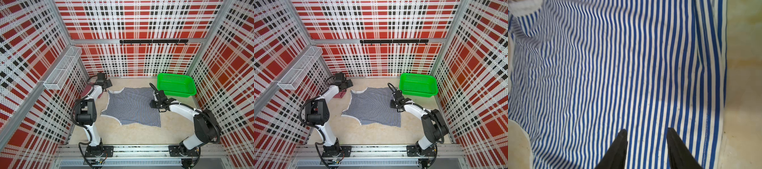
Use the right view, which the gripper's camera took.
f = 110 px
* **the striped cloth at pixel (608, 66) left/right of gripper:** left
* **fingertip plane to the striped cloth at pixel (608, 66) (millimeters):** 119
